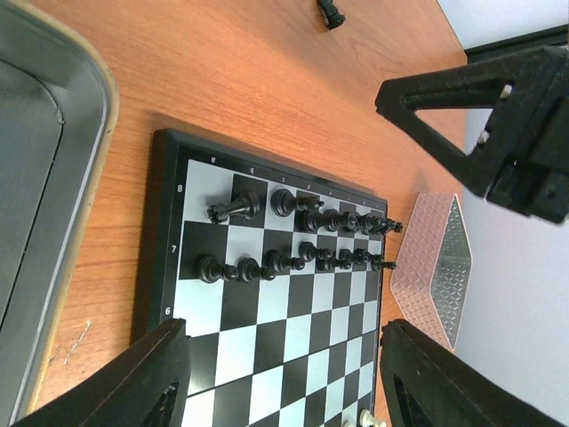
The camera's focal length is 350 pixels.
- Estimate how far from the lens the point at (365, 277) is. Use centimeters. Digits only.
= 35.1
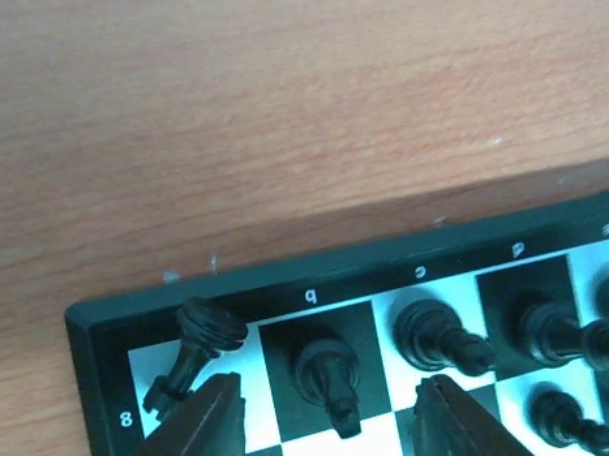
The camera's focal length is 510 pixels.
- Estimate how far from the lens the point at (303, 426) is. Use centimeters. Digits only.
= 13.5
